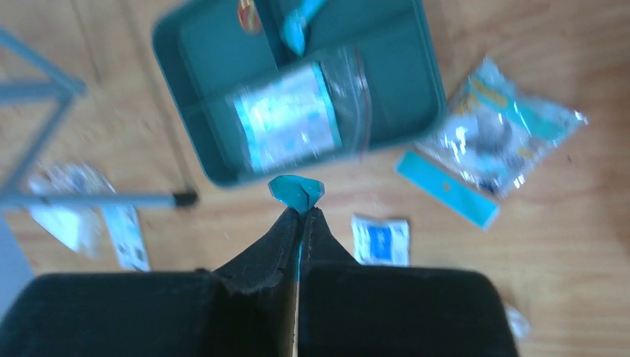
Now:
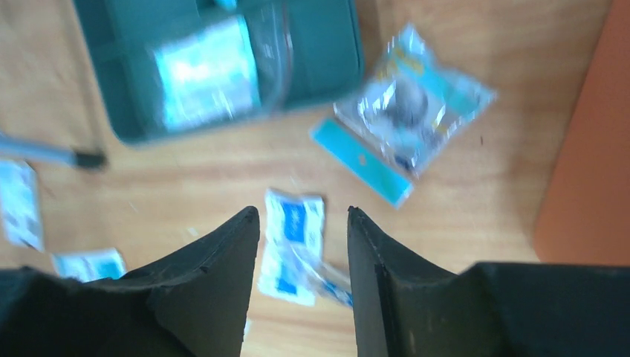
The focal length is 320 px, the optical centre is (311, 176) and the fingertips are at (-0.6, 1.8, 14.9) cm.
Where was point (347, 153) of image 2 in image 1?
[430, 181]
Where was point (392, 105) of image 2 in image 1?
[474, 136]
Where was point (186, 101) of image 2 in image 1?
[270, 144]
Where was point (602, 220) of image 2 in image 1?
out of view
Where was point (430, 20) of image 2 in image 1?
[508, 47]
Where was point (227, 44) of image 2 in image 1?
[303, 90]
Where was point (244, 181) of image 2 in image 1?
[329, 208]
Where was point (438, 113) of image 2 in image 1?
[523, 139]
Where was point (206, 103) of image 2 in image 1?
[290, 144]
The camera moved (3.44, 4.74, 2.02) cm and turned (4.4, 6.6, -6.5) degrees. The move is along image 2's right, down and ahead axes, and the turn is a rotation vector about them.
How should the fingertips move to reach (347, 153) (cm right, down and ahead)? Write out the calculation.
In image 1: (430, 181)
Lens distortion: small
Corrected for the turn = (430, 181) rotated by (-4.4, -6.6, 6.5) degrees = (388, 216)
Parallax in y = 216 - 153 = 63 px
Pixels from centre = 216 - 176 = 40 px
Depth = (focal length * move down - pixels from centre * move ahead) / parallax = (320 * 4.74 - 40 * 2.02) / 63 = (1516.8 - 80.8) / 63 = 1436 / 63 = 22.8 cm
Right of the camera = (x - centre x) * depth / focal length = (347 - 311) * 22.8 / 320 = 2.6 cm
Down from the camera = (y - centre y) * depth / focal length = (153 - 176) * 22.8 / 320 = -1.6 cm
From the fingertips = (right, down, depth) - fingertips = (2.6, -1.6, 22.8) - (-0.6, 1.8, 14.9) = (3.2, -3.4, 7.9) cm
Would closing now pinch that exact spot? no
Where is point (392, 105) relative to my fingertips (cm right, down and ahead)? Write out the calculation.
In image 1: (474, 136)
Lens distortion: small
Corrected for the turn = (474, 136) rotated by (-4.4, -6.6, 6.5) degrees = (431, 178)
Parallax in y = 178 - 105 = 73 px
Pixels from centre = 178 - 176 = 2 px
Depth = (focal length * move down - pixels from centre * move ahead) / parallax = (320 * 4.74 - 2 * 2.02) / 73 = (1516.8 - 4.04) / 73 = 1512.76 / 73 = 20.7 cm
Right of the camera = (x - centre x) * depth / focal length = (392 - 311) * 20.7 / 320 = 5.2 cm
Down from the camera = (y - centre y) * depth / focal length = (105 - 176) * 20.7 / 320 = -4.6 cm
From the fingertips = (right, down, depth) - fingertips = (5.2, -4.6, 20.7) - (-0.6, 1.8, 14.9) = (5.8, -6.4, 5.8) cm
Would closing now pinch that exact spot? no
